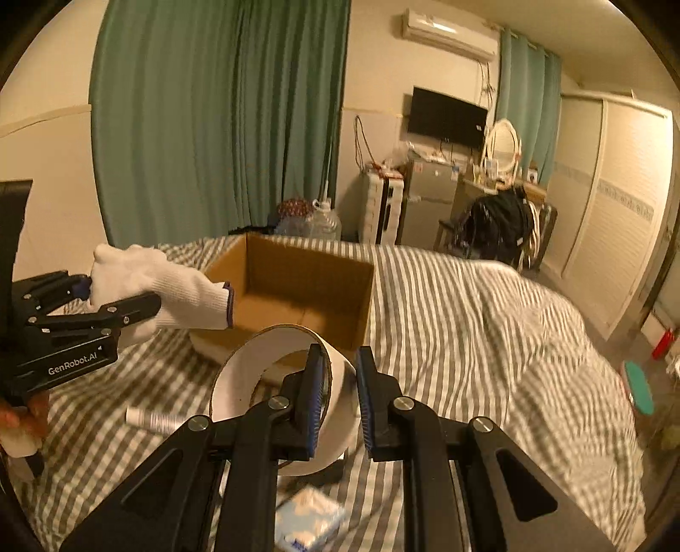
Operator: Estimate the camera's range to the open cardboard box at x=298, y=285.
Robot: 43.8 cm
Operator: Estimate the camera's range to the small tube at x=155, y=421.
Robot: 20.7 cm
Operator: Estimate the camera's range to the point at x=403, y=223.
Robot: 195.0 cm
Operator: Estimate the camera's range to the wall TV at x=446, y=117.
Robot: 175.2 cm
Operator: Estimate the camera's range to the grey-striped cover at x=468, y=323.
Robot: 44.0 cm
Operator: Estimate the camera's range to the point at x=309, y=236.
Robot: 172.0 cm
